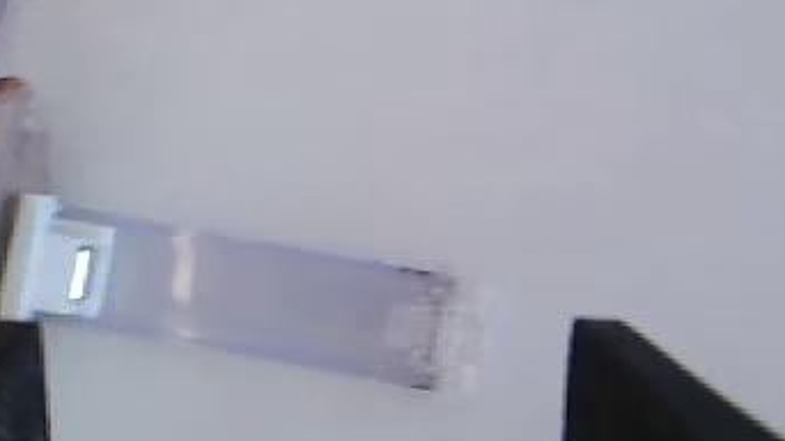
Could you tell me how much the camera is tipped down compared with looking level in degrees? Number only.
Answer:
84
